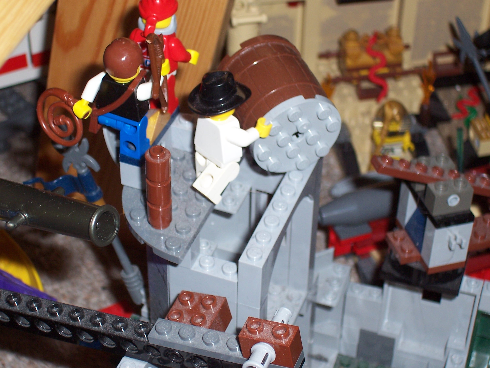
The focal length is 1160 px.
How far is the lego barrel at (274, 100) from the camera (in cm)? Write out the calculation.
Opposite edges: (241, 43), (318, 159)
Physical size ≈ 4.7 cm
Size in pixels = √((318 - 241)² + (159 - 43)²) = 139 px
Depth = focal length × physical size / size in pixels = 1160 × 4.7 / 139 = 39.2 cm
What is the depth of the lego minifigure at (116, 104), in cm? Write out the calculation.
Opposite edges: (122, 37), (122, 155)
Physical size ≈ 3.8 cm
Size in pixels = 155 - 37 = 118 px
Depth = focal length × physical size / size in pixels = 1160 × 3.8 / 118 = 37.4 cm
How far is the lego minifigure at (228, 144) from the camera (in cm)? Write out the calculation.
Opposite edges: (216, 71), (216, 204)
Physical size ≈ 4.3 cm
Size in pixels = 204 - 71 = 133 px
Depth = focal length × physical size / size in pixels = 1160 × 4.3 / 133 = 37.5 cm
